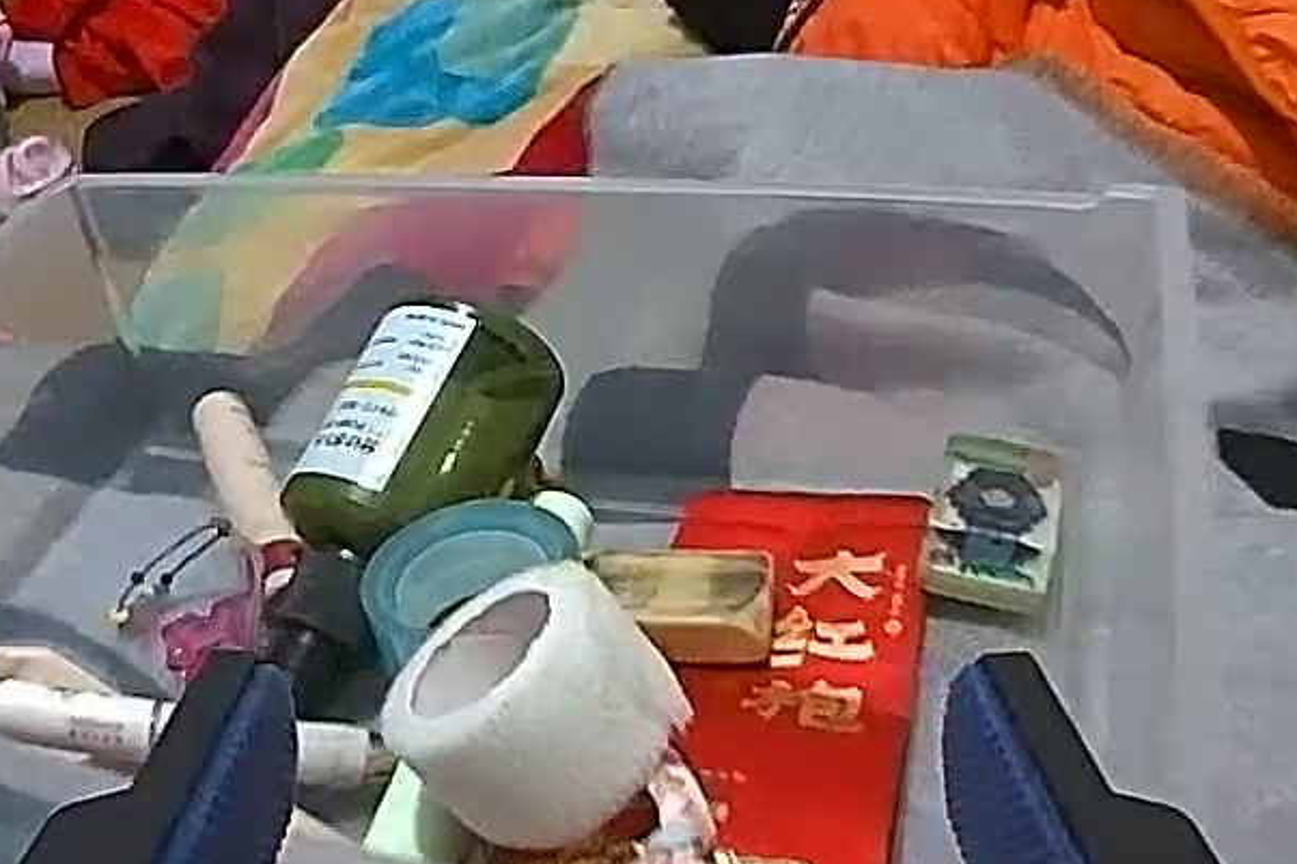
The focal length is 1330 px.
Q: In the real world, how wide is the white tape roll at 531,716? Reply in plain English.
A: It's about 38 millimetres across.
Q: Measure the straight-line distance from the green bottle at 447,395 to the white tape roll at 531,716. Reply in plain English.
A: Somewhere around 94 millimetres.
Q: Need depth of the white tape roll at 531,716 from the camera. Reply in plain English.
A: It's 176 millimetres away.
